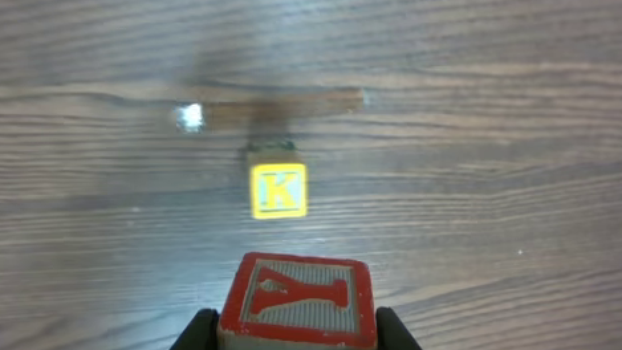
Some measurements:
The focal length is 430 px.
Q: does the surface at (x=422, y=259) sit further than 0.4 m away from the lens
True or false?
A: False
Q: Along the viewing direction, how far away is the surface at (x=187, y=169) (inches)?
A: It's about 11.2 in away.
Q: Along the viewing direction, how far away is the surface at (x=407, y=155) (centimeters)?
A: The surface at (x=407, y=155) sits about 30.7 cm away.
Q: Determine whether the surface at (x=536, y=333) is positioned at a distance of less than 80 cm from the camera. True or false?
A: True
